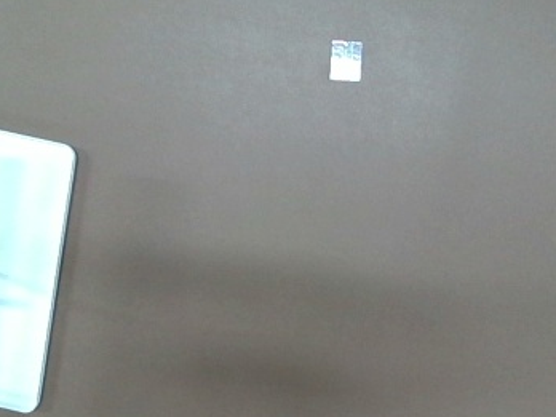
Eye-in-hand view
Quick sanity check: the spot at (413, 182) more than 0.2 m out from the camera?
yes
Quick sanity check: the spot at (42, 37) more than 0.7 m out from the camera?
no
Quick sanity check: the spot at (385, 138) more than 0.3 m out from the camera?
yes
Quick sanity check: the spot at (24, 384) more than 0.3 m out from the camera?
yes
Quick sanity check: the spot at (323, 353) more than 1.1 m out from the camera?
no
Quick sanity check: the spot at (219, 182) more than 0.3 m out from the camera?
yes
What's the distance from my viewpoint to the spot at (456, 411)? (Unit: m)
~0.524 m
